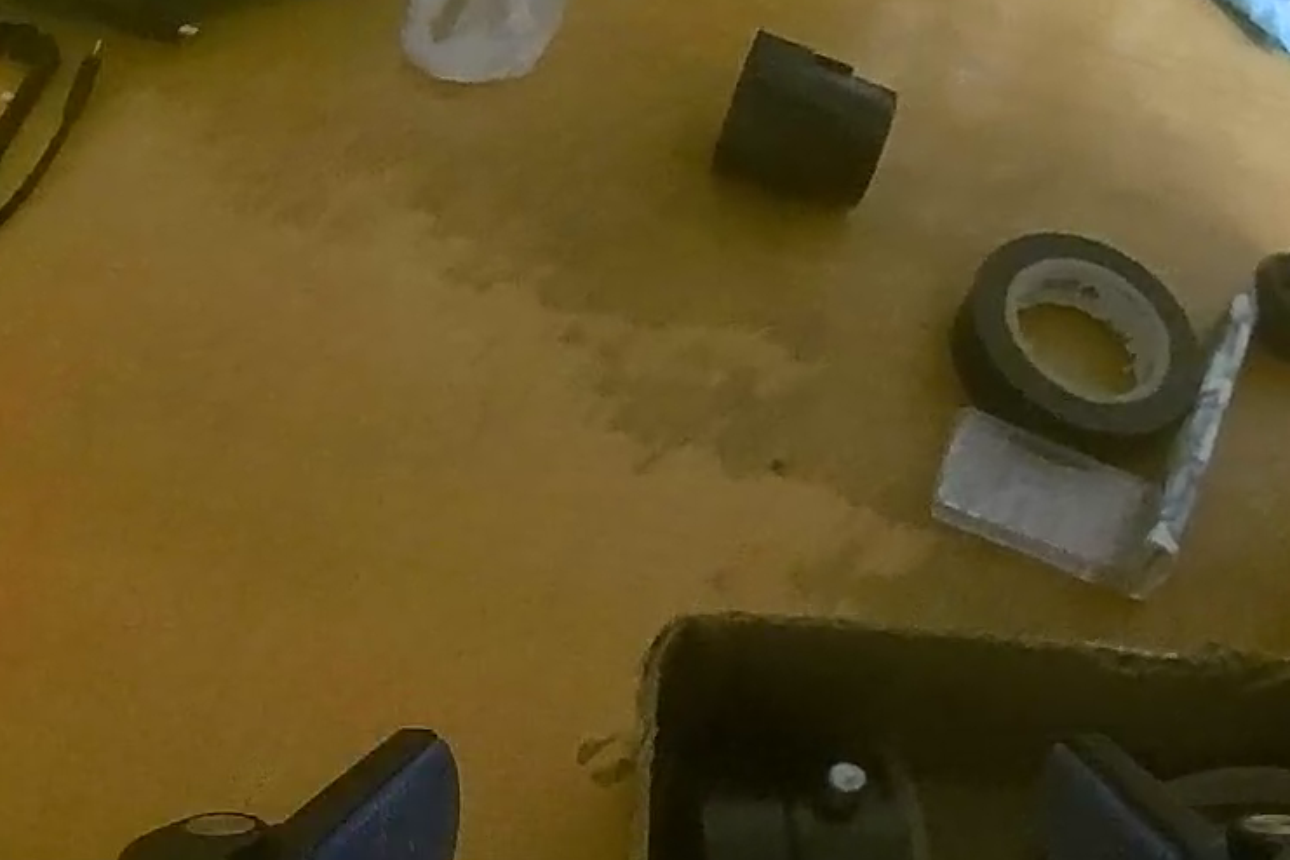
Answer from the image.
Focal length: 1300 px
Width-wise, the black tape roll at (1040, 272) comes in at 7.3 centimetres.
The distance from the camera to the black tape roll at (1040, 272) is 37.9 centimetres.
